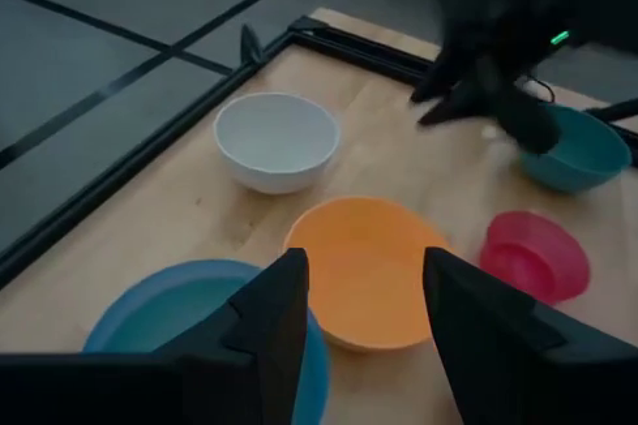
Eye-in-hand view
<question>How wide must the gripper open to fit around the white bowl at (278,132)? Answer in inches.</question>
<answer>5.7 inches</answer>
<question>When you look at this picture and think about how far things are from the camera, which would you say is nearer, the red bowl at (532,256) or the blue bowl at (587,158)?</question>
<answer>the red bowl</answer>
